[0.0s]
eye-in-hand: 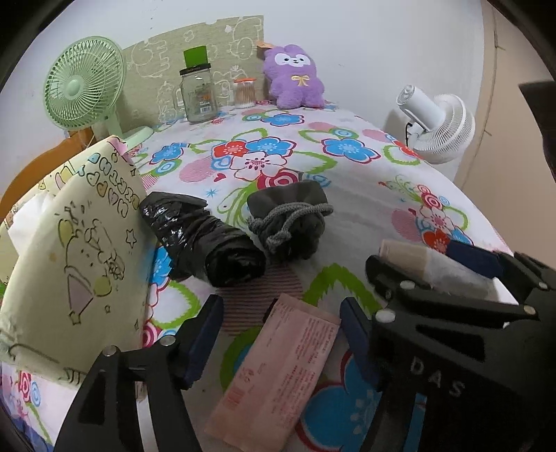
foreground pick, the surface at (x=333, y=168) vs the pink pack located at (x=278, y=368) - the pink pack located at (x=278, y=368)
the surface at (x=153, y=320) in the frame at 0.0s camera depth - 120 mm
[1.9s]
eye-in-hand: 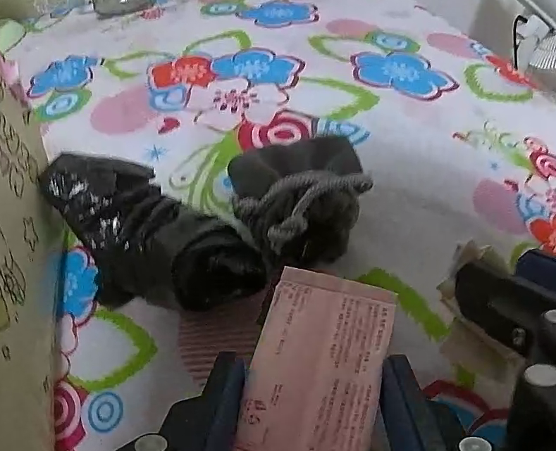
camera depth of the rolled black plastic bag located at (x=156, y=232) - 157 mm
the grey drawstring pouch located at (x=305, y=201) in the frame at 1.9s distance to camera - 153 mm
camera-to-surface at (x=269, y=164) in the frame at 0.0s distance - 240 mm
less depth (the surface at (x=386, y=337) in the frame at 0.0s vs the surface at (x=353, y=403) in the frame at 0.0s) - the surface at (x=386, y=337) in the frame at 0.0s
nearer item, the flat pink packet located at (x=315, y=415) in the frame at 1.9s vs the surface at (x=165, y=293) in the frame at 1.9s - the flat pink packet located at (x=315, y=415) in the frame at 1.9s
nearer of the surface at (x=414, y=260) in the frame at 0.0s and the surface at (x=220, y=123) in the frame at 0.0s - the surface at (x=414, y=260) in the frame at 0.0s
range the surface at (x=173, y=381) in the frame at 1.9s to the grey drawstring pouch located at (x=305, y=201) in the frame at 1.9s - 81 mm
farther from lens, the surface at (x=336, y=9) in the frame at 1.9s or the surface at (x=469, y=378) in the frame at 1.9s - the surface at (x=336, y=9) in the frame at 1.9s
